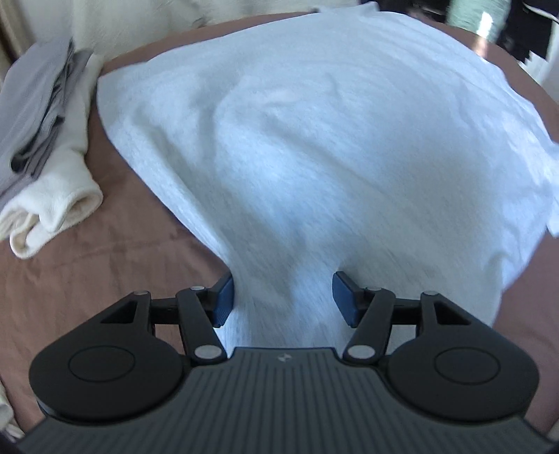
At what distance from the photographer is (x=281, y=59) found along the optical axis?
0.297 m

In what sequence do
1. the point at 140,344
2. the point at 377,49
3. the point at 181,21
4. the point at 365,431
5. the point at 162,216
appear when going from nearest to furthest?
the point at 365,431
the point at 140,344
the point at 162,216
the point at 377,49
the point at 181,21

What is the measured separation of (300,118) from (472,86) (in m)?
0.298

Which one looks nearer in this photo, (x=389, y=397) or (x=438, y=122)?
(x=389, y=397)

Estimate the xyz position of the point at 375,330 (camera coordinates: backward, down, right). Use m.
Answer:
(-0.073, 0.033, 0.029)

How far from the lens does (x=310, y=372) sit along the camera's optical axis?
5.6 centimetres

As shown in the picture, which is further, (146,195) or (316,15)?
(316,15)

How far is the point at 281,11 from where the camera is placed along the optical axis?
0.518 meters

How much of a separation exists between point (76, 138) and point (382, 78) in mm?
402

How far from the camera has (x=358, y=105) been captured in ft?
0.838

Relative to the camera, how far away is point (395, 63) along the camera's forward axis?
0.975 ft

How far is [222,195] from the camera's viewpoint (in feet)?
0.702

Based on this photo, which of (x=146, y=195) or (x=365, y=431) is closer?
(x=365, y=431)

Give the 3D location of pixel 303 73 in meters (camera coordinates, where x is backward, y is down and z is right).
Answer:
(-0.282, -0.188, 0.026)

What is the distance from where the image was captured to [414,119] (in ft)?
0.809

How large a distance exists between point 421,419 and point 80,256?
303 millimetres

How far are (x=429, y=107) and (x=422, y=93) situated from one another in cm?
3.0

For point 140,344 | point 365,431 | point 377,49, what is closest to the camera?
point 365,431

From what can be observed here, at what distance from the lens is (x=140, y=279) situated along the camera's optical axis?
0.203m

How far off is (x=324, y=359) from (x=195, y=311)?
4.8 centimetres

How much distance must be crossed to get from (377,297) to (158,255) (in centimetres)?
18.9

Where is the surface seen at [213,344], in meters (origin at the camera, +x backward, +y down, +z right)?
(-0.066, 0.033, -0.020)

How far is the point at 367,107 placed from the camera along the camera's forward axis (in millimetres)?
254
